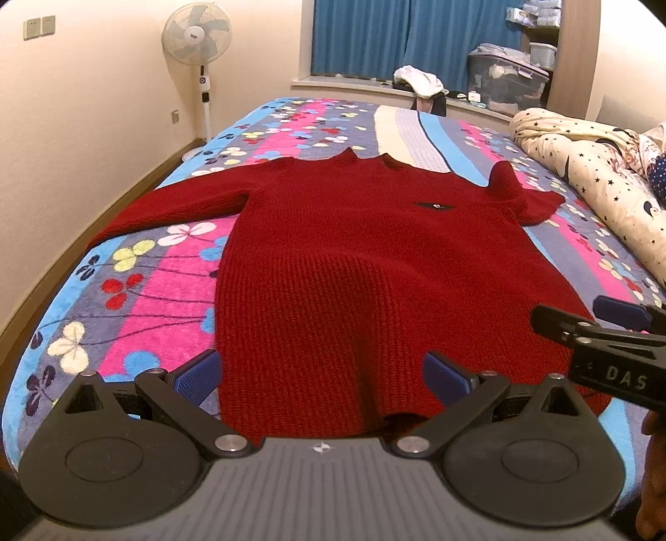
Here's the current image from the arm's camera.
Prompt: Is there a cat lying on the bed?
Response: No, there is no cat.

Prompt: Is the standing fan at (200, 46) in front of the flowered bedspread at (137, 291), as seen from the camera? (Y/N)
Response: N

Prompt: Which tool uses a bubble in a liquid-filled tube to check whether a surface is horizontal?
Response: A spirit level

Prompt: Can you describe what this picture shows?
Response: A dark red knitted sweater is spread out on a bed with a colourful floral cover, with black gripper parts in the foreground and a fan and blue curtains behind.

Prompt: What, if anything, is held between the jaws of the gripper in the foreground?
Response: The gripper in the foreground does not appear to be holding anything.

